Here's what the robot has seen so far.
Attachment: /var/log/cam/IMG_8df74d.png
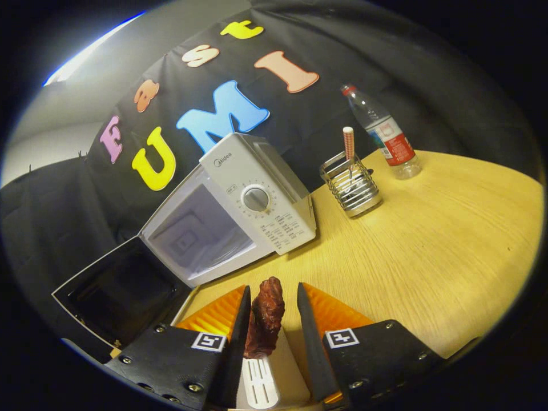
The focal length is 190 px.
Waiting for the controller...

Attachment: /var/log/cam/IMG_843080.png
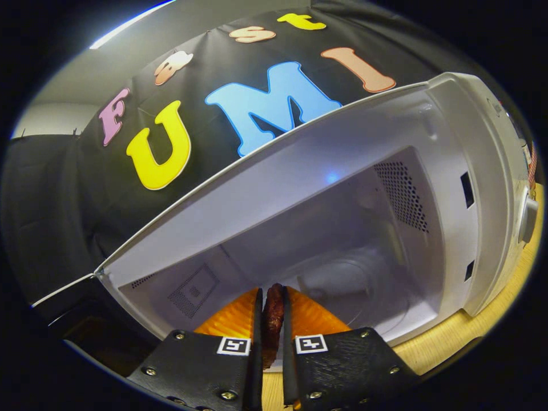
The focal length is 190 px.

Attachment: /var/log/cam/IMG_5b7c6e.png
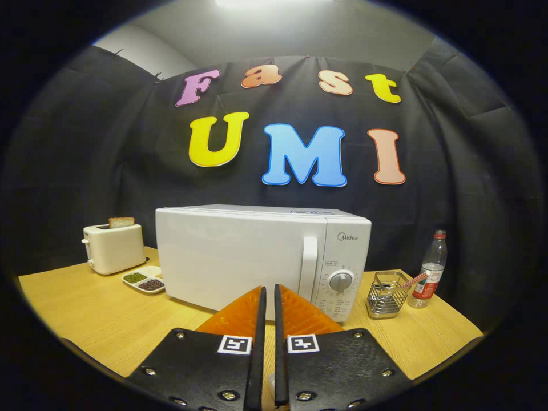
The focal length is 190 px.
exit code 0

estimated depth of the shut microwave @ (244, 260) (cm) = 28.4
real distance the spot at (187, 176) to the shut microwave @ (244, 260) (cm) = 66.4
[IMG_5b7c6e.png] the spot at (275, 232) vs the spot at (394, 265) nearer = spot at (275, 232)
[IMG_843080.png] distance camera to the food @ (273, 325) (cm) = 9.4
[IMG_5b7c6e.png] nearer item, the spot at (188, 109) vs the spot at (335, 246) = spot at (335, 246)
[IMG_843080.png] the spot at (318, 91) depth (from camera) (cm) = 44.7
